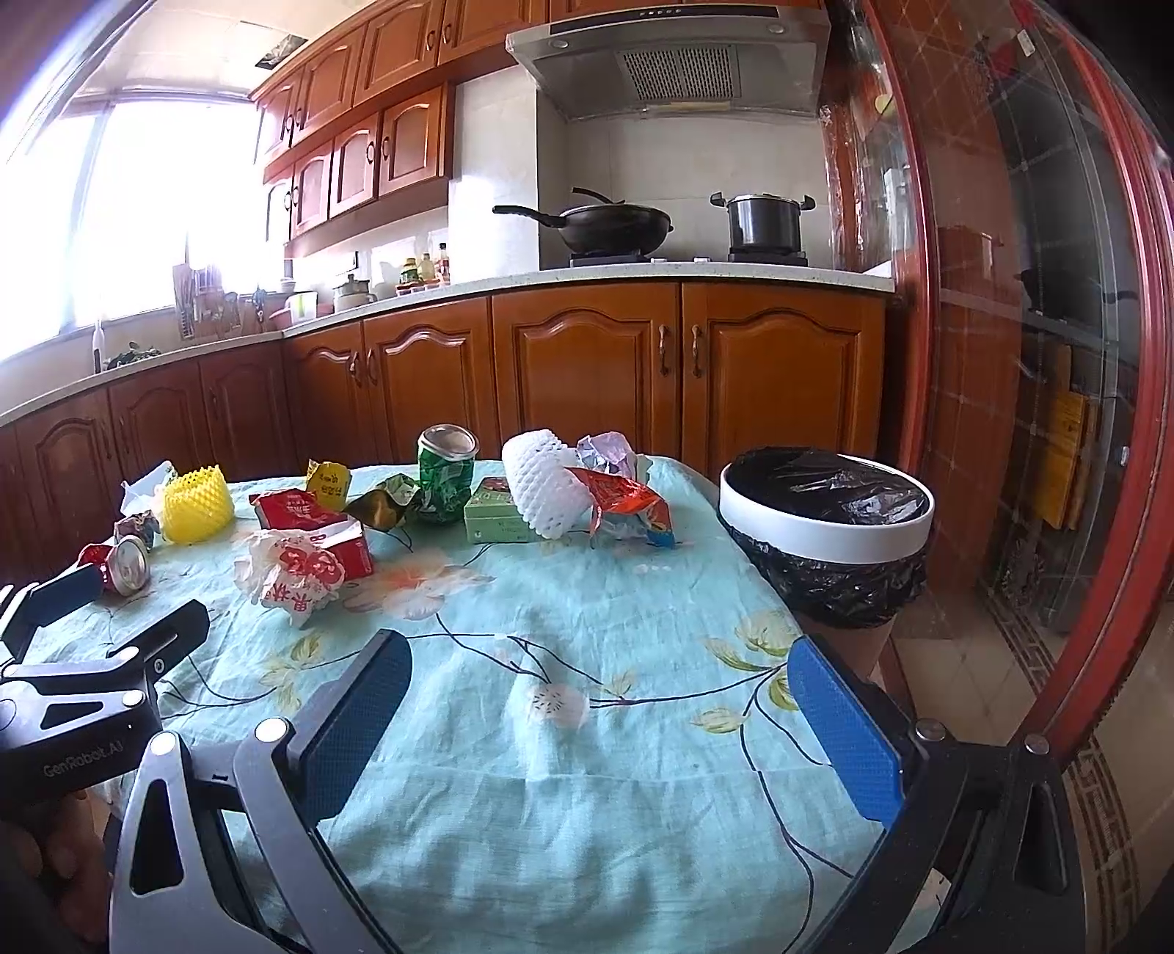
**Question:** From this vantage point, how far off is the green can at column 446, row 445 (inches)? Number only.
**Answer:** 14.4

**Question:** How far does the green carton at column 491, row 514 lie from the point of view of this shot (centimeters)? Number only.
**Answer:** 34.3

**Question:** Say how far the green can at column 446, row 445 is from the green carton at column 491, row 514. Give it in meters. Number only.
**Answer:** 0.076

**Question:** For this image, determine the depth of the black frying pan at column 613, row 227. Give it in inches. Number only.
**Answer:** 40.6

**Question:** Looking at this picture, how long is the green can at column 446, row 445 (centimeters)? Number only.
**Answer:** 8.8

